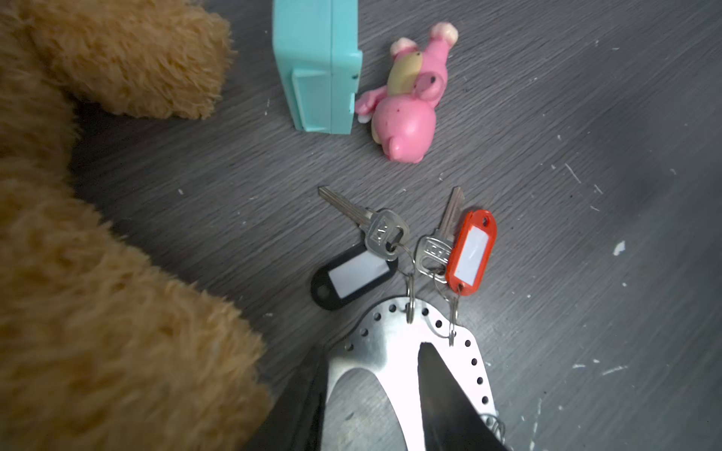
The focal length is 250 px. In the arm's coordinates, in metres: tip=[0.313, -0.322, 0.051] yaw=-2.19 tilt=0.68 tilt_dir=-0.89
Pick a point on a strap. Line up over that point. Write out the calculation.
Strap: at (394, 332)
Going straight down, the gripper lands at: (352, 335)
Error right in the image ≈ 0.022 m
Error up in the image ≈ 0.001 m
Image right, in the arm's axes = (cos(yaw), sin(yaw)) = (cos(-2.19), sin(-2.19)) = (-0.580, -0.814)
Image up, in the arm's axes = (-sin(yaw), cos(yaw)) = (0.814, -0.580)
Move = error right · image right + error up · image up = 0.022 · (-0.580, -0.814) + 0.001 · (0.814, -0.580) = (-0.012, -0.018) m
Target = tip + move = (0.313, -0.322) + (-0.012, -0.018) = (0.301, -0.340) m
Length of the move = √((-0.012)² + (-0.018)²) = 0.022 m
Lined up before the move (within 0.02 m)? 0.022 ≥ 0.02, so no
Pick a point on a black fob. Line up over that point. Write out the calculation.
Black fob: at (353, 275)
Going straight down, the gripper lands at: (352, 335)
Error right in the image ≈ 0.000 m
Error up in the image ≈ 0.029 m
Image right, in the arm's axes = (cos(yaw), sin(yaw)) = (cos(-2.19), sin(-2.19)) = (-0.580, -0.814)
Image up, in the arm's axes = (-sin(yaw), cos(yaw)) = (0.814, -0.580)
Move = error right · image right + error up · image up = 0.000 · (-0.580, -0.814) + 0.029 · (0.814, -0.580) = (0.024, -0.017) m
Target = tip + move = (0.313, -0.322) + (0.024, -0.017) = (0.337, -0.339) m
Length of the move = √(0.024² + (-0.017)²) = 0.029 m
Lined up before the move (within 0.02 m)? 0.029 ≥ 0.02, so no
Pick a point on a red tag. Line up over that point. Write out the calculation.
Red tag: at (470, 250)
Going straight down, the gripper lands at: (352, 335)
Error right in the image ≈ 0.067 m
Error up in the image ≈ 0.042 m
Image right, in the arm's axes = (cos(yaw), sin(yaw)) = (cos(-2.19), sin(-2.19)) = (-0.580, -0.814)
Image up, in the arm's axes = (-sin(yaw), cos(yaw)) = (0.814, -0.580)
Move = error right · image right + error up · image up = 0.067 · (-0.580, -0.814) + 0.042 · (0.814, -0.580) = (-0.005, -0.079) m
Target = tip + move = (0.313, -0.322) + (-0.005, -0.079) = (0.308, -0.401) m
Length of the move = √((-0.005)² + (-0.079)²) = 0.079 m
Lined up before the move (within 0.02 m)? 0.079 ≥ 0.02, so no
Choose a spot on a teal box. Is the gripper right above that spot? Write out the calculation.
Teal box: at (316, 66)
Going straight down, the gripper lands at: (352, 335)
Error right in the image ≈ -0.022 m
Error up in the image ≈ 0.096 m
Image right, in the arm's axes = (cos(yaw), sin(yaw)) = (cos(-2.19), sin(-2.19)) = (-0.580, -0.814)
Image up, in the arm's axes = (-sin(yaw), cos(yaw)) = (0.814, -0.580)
Move = error right · image right + error up · image up = -0.022 · (-0.580, -0.814) + 0.096 · (0.814, -0.580) = (0.091, -0.038) m
Target = tip + move = (0.313, -0.322) + (0.091, -0.038) = (0.404, -0.360) m
Length of the move = √(0.091² + (-0.038)²) = 0.099 m
Lined up (within 0.02 m)? 0.099 ≥ 0.02, so no
